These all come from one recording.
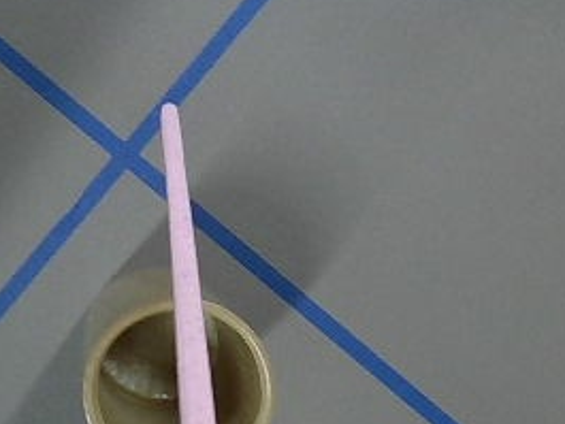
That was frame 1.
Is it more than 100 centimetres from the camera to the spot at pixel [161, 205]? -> no
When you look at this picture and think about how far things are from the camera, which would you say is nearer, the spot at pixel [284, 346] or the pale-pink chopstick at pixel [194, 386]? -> the pale-pink chopstick at pixel [194, 386]
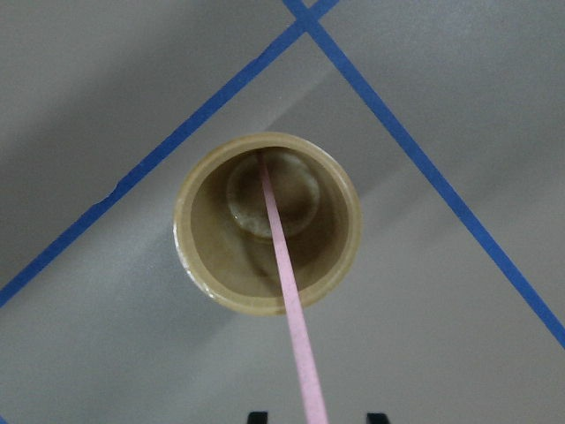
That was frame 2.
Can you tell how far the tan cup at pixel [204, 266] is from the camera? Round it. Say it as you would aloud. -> eighteen centimetres
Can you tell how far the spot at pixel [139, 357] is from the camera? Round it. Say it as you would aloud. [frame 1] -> fifty-two centimetres
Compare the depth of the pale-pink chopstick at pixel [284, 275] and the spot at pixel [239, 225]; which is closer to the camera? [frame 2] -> the pale-pink chopstick at pixel [284, 275]
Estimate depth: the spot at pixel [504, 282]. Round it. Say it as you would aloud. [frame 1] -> fifty-seven centimetres
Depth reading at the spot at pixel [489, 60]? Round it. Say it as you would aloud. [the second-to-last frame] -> fifty-five centimetres
